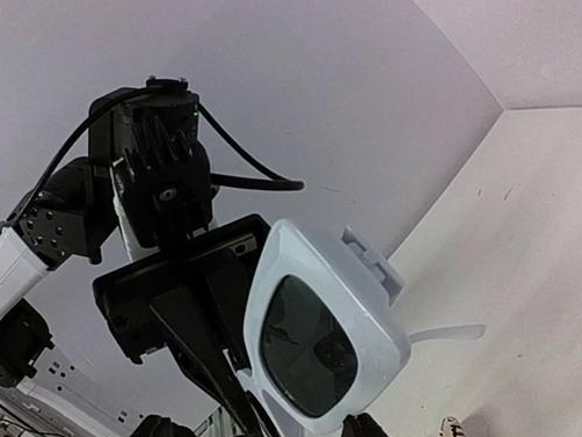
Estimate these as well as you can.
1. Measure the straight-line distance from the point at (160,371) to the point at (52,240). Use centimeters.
43.9cm
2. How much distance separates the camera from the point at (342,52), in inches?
24.1in
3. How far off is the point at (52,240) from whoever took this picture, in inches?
10.6in
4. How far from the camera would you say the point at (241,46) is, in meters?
0.577m
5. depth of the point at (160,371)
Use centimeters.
62.8cm
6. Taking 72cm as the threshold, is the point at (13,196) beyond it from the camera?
No
